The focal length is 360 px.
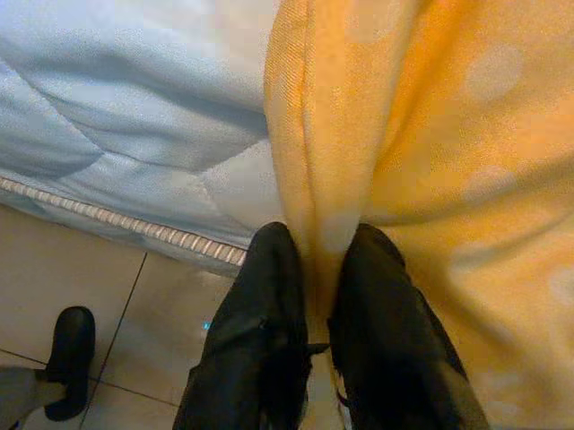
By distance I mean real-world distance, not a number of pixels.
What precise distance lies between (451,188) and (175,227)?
12.2 centimetres

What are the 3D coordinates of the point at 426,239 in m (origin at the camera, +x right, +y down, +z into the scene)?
(0.036, 0.007, 0.093)

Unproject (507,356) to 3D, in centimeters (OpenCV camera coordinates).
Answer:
(6.2, 4.0, 10.2)

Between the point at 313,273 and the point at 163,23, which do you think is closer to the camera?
the point at 313,273

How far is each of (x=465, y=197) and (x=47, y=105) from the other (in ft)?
0.42

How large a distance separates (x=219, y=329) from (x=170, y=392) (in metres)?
0.65

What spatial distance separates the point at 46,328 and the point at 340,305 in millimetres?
709

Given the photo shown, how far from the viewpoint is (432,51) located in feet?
0.23

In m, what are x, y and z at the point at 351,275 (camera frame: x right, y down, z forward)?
(0.013, 0.012, 0.071)

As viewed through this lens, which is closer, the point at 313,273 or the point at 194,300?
the point at 313,273

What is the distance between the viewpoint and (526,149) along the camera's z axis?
2.92 inches

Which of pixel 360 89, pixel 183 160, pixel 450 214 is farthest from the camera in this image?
pixel 183 160

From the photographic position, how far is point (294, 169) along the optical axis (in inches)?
2.88

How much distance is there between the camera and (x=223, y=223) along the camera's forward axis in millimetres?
145

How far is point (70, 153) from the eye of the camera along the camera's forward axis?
135 millimetres

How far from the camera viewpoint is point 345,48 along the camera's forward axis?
0.06m

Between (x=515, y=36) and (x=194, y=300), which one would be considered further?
(x=194, y=300)

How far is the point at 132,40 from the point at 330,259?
0.09 metres

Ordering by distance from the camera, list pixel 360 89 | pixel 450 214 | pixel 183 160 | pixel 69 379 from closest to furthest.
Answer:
pixel 360 89
pixel 450 214
pixel 183 160
pixel 69 379

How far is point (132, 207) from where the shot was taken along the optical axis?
15.5 cm

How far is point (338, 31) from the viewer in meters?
0.06

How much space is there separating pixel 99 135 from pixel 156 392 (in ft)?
2.03

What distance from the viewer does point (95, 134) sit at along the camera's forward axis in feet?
0.41
